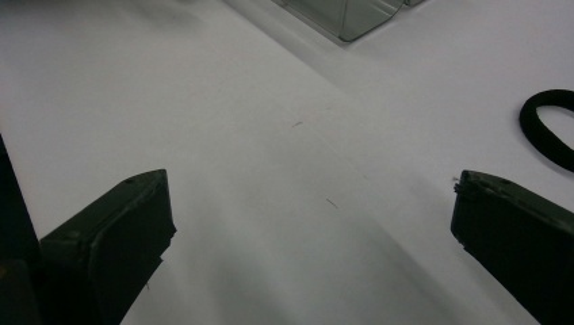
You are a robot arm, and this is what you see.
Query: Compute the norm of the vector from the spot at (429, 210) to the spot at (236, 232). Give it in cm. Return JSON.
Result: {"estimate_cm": 8.1}
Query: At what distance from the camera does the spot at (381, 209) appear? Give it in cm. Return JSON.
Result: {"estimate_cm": 12.4}
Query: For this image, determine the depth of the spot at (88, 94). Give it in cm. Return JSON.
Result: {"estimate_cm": 16.5}
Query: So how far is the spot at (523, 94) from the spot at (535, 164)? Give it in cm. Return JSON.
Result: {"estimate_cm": 4.5}
